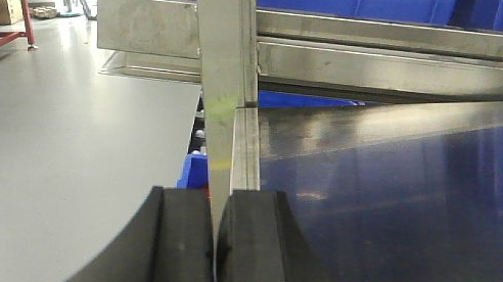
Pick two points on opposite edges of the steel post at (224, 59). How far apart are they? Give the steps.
True size: about 6.2 cm
Edges: (201, 61), (256, 58)
Size in the image = sqrt((256 - 201)^2 + (61 - 58)^2) = 55 px
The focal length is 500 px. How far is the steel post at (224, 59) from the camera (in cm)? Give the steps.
Distance from the camera = focal length * true size / size in the image = 500 * 6.2 / 55 = 56.4 cm
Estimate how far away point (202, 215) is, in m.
0.10
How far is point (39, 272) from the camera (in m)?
1.44
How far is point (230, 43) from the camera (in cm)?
55.8
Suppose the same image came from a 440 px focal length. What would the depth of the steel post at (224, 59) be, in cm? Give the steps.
Distance from the camera = focal length * true size / size in the image = 440 * 6.2 / 55 = 49.6 cm
